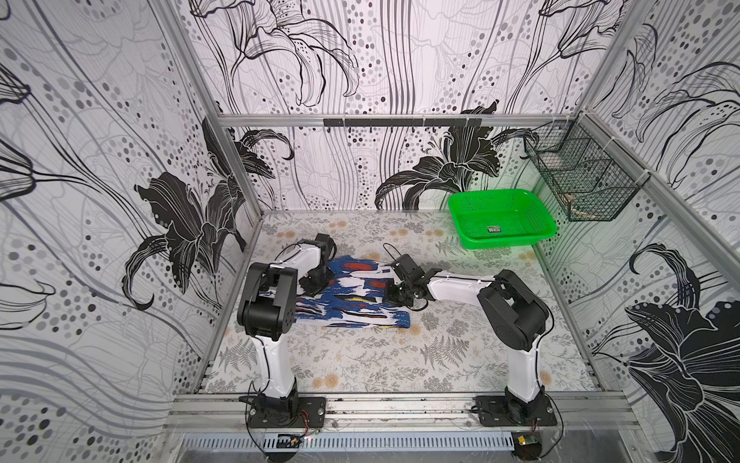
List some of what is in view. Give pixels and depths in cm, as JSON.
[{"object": "green plastic basket", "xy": [480, 222], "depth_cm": 118.5}]
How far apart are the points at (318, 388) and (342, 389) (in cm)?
6.6
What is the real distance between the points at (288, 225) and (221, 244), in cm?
27.2
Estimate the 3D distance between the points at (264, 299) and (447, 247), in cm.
75.3
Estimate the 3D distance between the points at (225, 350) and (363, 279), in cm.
47.7
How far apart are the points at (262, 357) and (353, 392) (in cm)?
33.1
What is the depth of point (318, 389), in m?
0.80
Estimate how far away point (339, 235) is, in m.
1.16
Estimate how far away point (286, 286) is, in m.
0.54
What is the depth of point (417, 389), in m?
0.79
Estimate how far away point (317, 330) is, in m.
0.91
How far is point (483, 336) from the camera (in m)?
0.89
